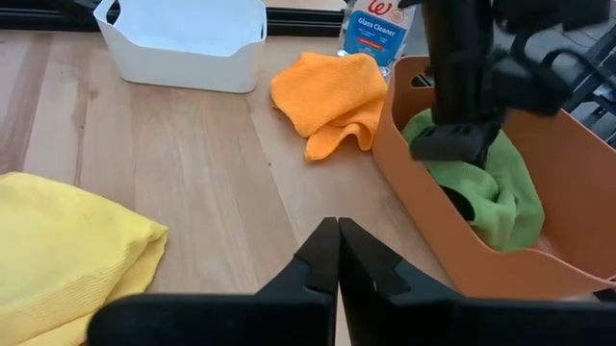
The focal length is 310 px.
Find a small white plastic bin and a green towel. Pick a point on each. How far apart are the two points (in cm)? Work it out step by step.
Small white plastic bin: at (164, 52), depth ≈ 37.0 cm
Green towel: at (497, 188), depth ≈ 31.0 cm
Offset across the image ≈ 39.4 cm
Depth offset = 37.0 - 31.0 = 6.0 cm
Distance = √(offset across the image² + depth offset²) = √(39.4² + 6.0²) = 39.9 cm
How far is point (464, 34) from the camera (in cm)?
26.1
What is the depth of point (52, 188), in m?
0.266
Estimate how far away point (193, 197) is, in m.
0.313
